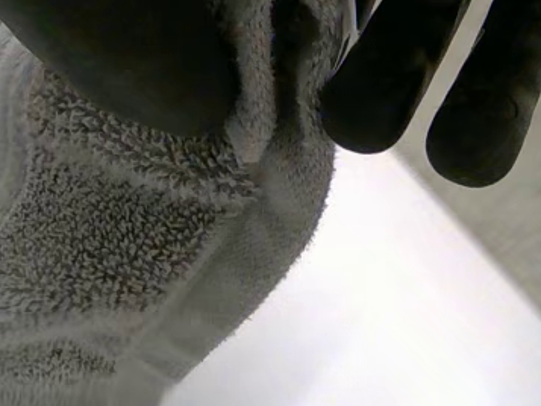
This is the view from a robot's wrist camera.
**What depth does the camera see point (349, 191) at?**
65.9 cm.

**Quick sanity check: point (508, 305) more than 48 cm out from the camera?**
Yes.

**Point (337, 212) is how far from the camera?**
61.7 cm.

**what is distance of point (472, 315) to the camera**
63.1 cm.

**How far is point (497, 265) from me, looking through this camera?**
74.2 cm.

**Point (429, 246) vs point (482, 371): is the first one nearer the camera?**
No.

